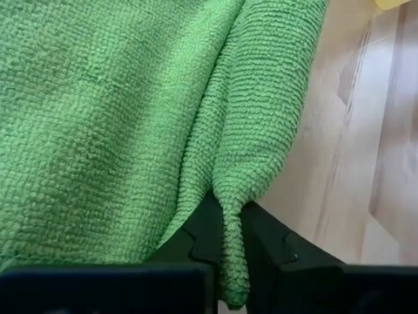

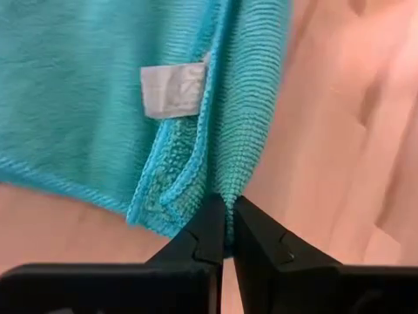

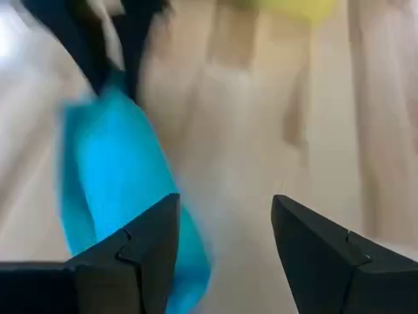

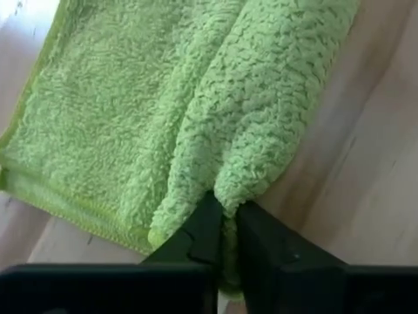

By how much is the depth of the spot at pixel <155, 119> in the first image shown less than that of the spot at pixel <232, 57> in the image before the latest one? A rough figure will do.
129 millimetres
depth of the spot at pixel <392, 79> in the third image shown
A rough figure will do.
243 millimetres
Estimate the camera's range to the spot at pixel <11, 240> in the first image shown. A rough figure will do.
76 millimetres
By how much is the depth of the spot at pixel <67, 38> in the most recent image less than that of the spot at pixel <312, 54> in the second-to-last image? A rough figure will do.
120 millimetres
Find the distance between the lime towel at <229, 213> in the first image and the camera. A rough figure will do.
90 millimetres
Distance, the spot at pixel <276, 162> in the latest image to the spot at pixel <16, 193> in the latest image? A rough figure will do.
114 millimetres
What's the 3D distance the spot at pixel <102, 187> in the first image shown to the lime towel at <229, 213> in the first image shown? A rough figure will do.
44 millimetres
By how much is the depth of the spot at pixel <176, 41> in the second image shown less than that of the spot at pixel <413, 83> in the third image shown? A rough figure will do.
121 millimetres
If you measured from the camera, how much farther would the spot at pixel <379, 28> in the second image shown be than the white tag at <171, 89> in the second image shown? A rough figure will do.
92 millimetres
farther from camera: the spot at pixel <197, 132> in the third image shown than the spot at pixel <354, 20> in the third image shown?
nope
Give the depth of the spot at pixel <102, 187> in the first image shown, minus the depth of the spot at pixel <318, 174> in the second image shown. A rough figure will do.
-85 millimetres
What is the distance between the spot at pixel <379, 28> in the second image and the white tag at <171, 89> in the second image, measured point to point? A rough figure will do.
179 millimetres
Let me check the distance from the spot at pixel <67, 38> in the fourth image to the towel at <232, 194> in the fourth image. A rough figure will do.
105 millimetres
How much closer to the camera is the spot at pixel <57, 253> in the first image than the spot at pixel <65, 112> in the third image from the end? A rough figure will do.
25 millimetres
